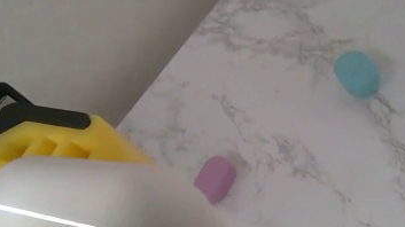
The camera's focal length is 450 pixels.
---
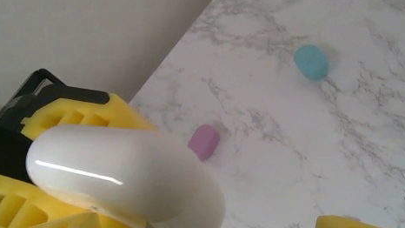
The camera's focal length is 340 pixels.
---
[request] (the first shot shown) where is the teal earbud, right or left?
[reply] Right.
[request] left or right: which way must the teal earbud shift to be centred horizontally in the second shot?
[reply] Left.
